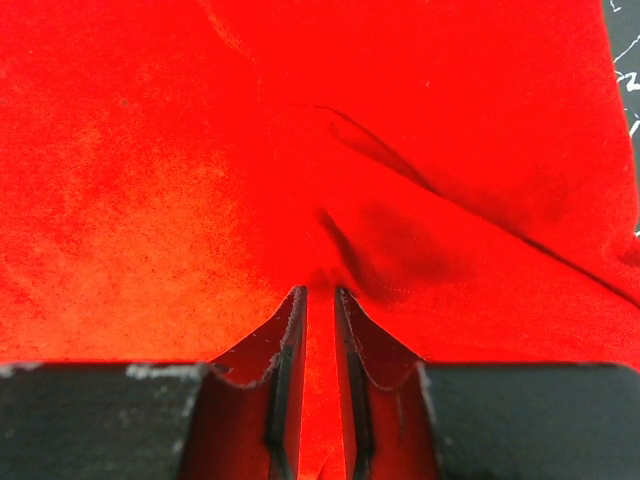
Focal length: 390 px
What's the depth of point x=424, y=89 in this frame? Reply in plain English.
From the viewpoint of this photo, point x=424, y=89 is 12.3 cm away.
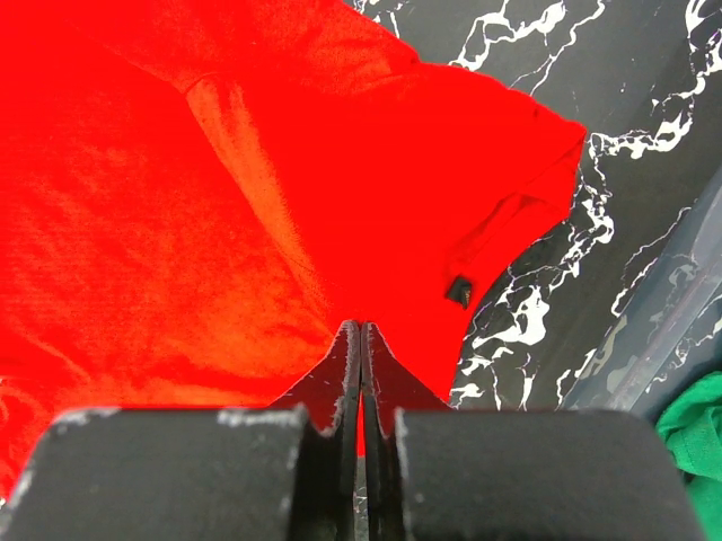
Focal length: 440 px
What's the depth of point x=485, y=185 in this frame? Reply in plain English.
From the viewpoint of this photo, point x=485, y=185 is 27.0 cm away.
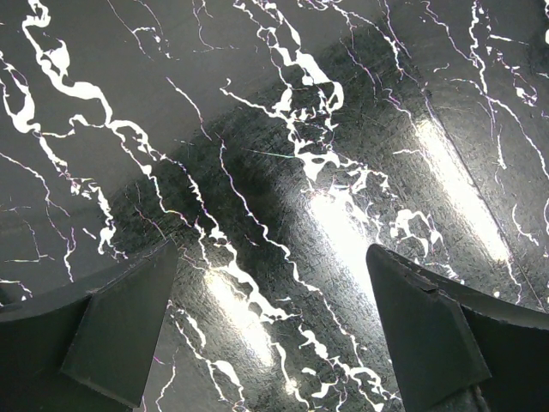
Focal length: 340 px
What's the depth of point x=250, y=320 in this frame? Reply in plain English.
From the viewpoint of this photo, point x=250, y=320 is 25.9 cm away.
